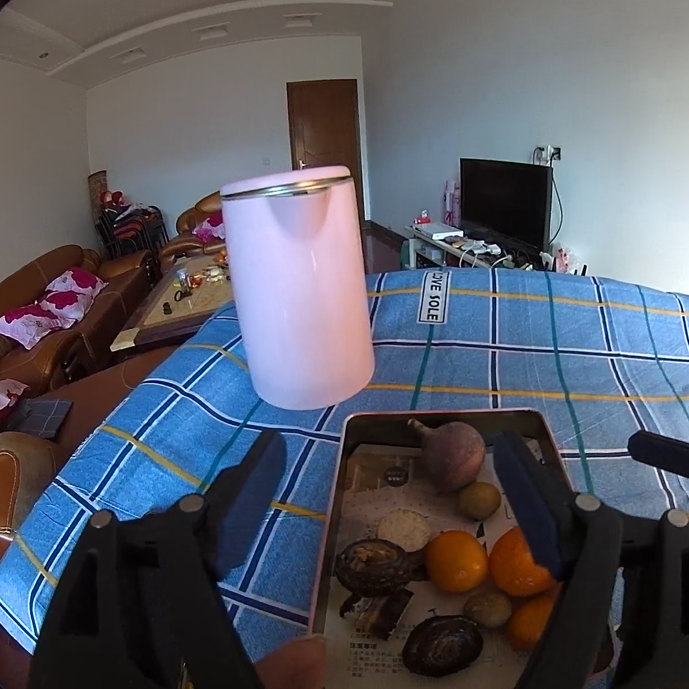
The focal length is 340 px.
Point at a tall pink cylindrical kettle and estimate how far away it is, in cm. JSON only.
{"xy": [293, 228], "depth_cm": 24.3}
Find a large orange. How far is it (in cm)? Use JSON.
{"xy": [455, 556], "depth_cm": 16.3}
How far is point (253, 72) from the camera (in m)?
2.866
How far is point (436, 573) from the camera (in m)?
0.162
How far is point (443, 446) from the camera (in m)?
0.222
